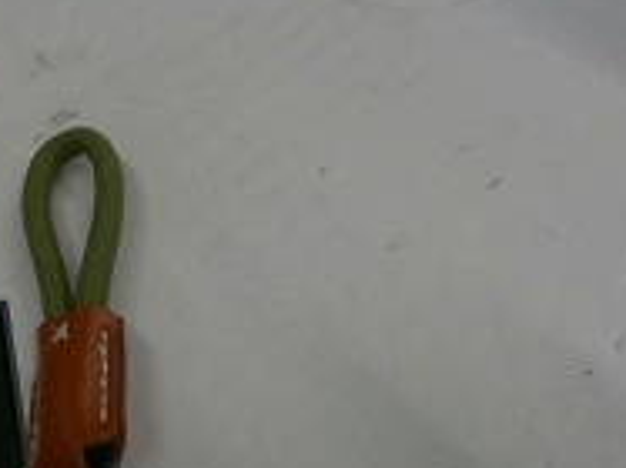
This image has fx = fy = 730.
Going by depth from the camera, is the orange leather wrap near (x=82, y=402) the nearer one relative to the surface at (x=269, y=118)? Answer yes or no.
Answer: yes
Say the depth of the surface at (x=115, y=105). (Unit: inches)
Answer: approximately 8.7 inches
What's the depth of the surface at (x=376, y=319) in this frame (inches)?
Answer: approximately 6.4 inches
How much distance separates the camera from the surface at (x=507, y=319) (inches)?
Answer: approximately 6.3 inches
Let me know the depth of the surface at (x=520, y=192). (Unit: inches)
Answer: approximately 7.3 inches
The orange leather wrap near (x=82, y=402) and the surface at (x=520, y=192): distance (inches)?
Answer: approximately 4.6 inches
Of the surface at (x=594, y=1) and the surface at (x=527, y=369), which is a longer way from the camera?
Answer: the surface at (x=594, y=1)
